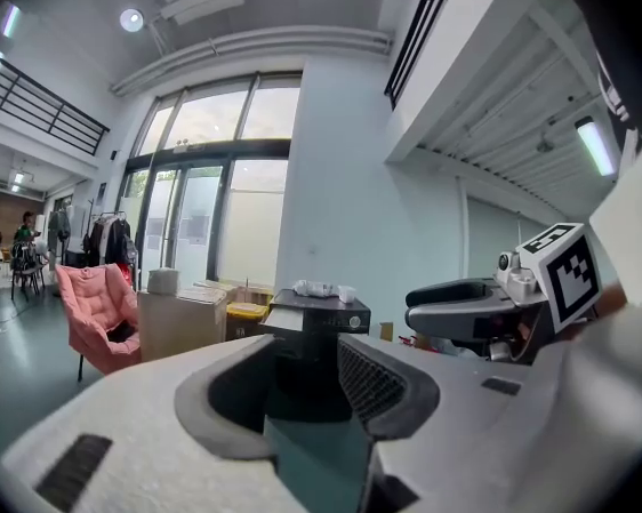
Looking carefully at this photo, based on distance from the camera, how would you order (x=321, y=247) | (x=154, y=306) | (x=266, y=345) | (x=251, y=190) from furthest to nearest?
(x=251, y=190)
(x=321, y=247)
(x=154, y=306)
(x=266, y=345)

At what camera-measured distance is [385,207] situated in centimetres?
196.6

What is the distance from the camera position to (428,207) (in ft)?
6.62

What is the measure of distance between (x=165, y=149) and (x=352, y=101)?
10.668 ft

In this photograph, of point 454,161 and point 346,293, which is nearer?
point 346,293

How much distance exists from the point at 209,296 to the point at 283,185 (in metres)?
1.79

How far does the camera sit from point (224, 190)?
214.2 cm

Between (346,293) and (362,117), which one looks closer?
(346,293)

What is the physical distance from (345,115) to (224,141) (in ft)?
6.06

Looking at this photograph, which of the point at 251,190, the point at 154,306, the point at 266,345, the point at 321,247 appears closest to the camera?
the point at 266,345

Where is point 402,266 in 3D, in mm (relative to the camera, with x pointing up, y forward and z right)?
(-125, 1957, 967)

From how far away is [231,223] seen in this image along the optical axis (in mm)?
2162

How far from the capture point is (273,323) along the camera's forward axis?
0.73m

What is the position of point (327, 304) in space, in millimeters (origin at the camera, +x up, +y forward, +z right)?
(-298, 1050, 41)

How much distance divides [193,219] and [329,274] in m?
2.11

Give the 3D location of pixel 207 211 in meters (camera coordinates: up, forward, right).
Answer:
(0.644, 2.131, -1.635)

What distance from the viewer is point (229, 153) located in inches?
83.93

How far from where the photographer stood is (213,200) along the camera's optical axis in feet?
7.04

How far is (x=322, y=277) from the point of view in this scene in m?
1.89

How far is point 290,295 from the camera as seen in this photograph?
1198mm

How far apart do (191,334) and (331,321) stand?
841 mm

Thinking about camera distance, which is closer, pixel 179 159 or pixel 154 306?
pixel 154 306

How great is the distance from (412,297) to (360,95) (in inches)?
121.85
